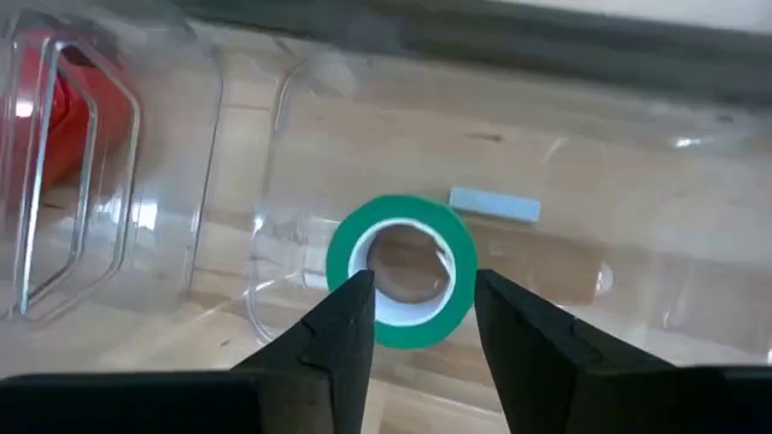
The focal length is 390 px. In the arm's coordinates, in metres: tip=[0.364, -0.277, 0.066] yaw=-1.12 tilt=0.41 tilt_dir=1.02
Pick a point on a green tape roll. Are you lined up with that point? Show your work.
Green tape roll: at (414, 324)
Going straight down, the gripper lands at: (447, 264)
Error right in the picture ≈ -0.013 m
Error up in the picture ≈ -0.024 m
Picture right, in the arm's axes = (cos(yaw), sin(yaw)) = (cos(-1.12), sin(-1.12)) = (0.436, -0.900)
Picture up, in the arm's axes = (-sin(yaw), cos(yaw)) = (0.900, 0.436)
Move = error right × picture right + error up × picture up = -0.013 × (0.436, -0.900) + (-0.024) × (0.900, 0.436) = (-0.027, 0.001) m
Target = tip + move = (0.364, -0.277) + (-0.027, 0.001) = (0.337, -0.276) m
Length of the move = √((-0.027)² + 0.001²) = 0.027 m
Lined up (within 0.02 m)? 0.027 ≥ 0.02, so no
